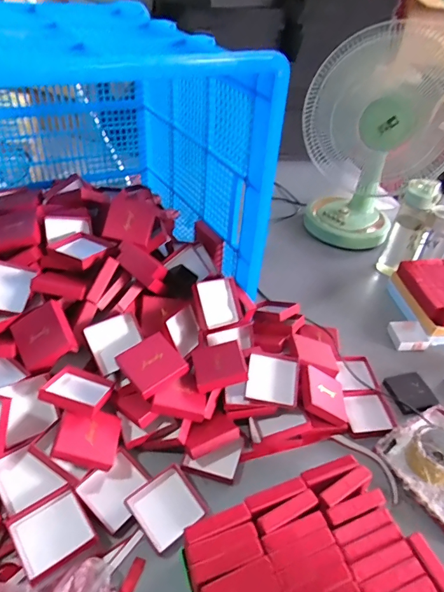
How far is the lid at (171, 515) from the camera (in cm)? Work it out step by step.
Endpoints: (141, 529), (195, 488)
Actual size ≈ 10.3 cm
Size in the image = √((195 - 141)² + (529 - 488)²) = 68 px
Focal length ≈ 420 px
Depth = focal length × actual size / size in the image = 420 × 10.3 / 68 = 63.6 cm
